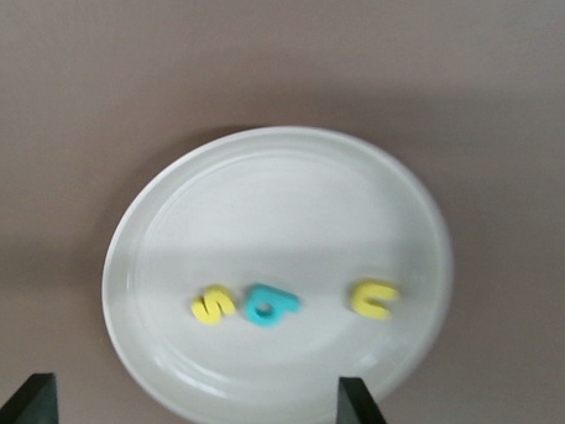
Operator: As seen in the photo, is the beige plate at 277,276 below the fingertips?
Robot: No.
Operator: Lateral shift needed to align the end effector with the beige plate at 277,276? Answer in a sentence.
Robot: For the fingers to line up with the beige plate at 277,276, the hand should shift 3.9 centimetres right.
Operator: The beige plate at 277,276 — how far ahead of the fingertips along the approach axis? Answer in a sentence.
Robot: The fingertips would come level with the beige plate at 277,276 after a forward move of 13.0 centimetres.
